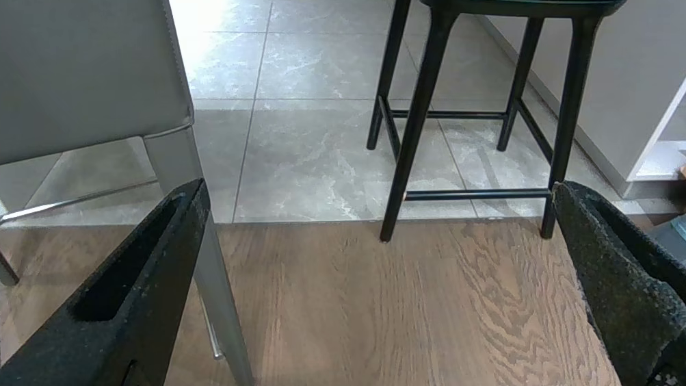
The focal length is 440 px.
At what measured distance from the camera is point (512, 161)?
125.4 centimetres

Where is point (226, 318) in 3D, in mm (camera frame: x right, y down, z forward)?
(-158, 170, 595)

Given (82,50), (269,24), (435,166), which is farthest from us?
(269,24)

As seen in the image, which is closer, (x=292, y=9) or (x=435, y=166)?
(x=435, y=166)

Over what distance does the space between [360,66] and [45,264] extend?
121.1 centimetres

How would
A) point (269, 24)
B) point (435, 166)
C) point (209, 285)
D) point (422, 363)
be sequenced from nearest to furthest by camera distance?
point (209, 285) → point (422, 363) → point (435, 166) → point (269, 24)

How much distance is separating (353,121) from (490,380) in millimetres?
870

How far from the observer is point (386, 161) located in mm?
1242

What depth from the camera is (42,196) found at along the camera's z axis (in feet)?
3.59

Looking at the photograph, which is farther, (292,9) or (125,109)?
(292,9)

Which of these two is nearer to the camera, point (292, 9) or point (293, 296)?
point (293, 296)

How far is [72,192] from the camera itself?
111.0 centimetres

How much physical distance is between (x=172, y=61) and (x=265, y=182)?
78.7 centimetres

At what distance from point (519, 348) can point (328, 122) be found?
857 millimetres

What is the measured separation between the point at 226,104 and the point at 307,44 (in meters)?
0.56

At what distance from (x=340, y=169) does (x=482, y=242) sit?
421 mm

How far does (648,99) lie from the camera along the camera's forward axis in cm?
96.6

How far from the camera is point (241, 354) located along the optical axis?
65.9 cm

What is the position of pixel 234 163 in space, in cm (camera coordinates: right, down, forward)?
(-29.4, -7.8, 120.7)

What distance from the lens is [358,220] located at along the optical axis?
1.06 meters

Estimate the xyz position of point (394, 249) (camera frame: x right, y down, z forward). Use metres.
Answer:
(0.115, 0.128, 0.992)

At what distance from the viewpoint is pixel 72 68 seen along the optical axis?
33.9cm

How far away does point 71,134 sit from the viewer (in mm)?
370
